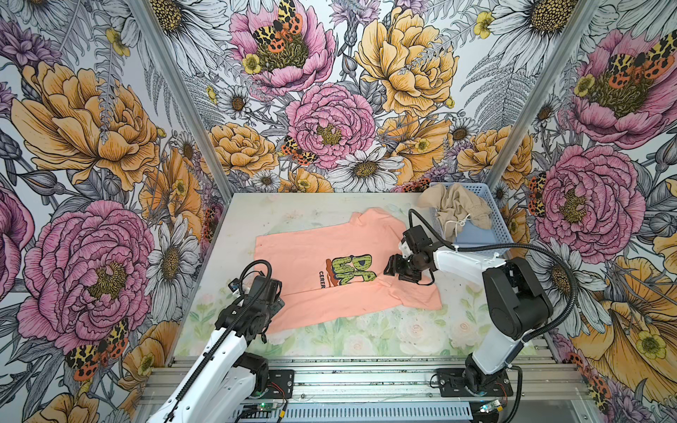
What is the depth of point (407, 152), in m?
1.10
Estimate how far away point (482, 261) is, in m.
0.56
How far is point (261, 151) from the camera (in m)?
1.10
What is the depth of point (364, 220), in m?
1.12
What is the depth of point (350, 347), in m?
0.82
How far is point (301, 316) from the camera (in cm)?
86.8
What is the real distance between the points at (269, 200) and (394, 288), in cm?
67.6
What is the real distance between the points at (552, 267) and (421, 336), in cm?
48.7
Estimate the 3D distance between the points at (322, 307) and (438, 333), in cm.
38.3
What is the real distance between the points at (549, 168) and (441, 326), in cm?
62.9
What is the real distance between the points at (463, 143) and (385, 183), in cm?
35.8
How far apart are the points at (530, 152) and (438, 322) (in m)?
0.69
